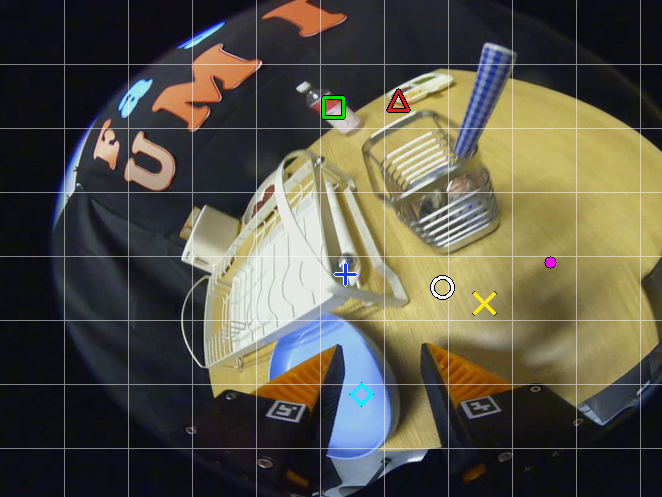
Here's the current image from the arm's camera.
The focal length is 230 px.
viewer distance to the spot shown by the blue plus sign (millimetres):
153
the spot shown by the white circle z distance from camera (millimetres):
171
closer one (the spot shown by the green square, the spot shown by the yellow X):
spot shown by the yellow X
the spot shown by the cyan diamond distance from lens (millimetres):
171
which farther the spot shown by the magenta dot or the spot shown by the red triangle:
spot shown by the red triangle
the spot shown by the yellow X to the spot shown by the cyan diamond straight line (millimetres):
148
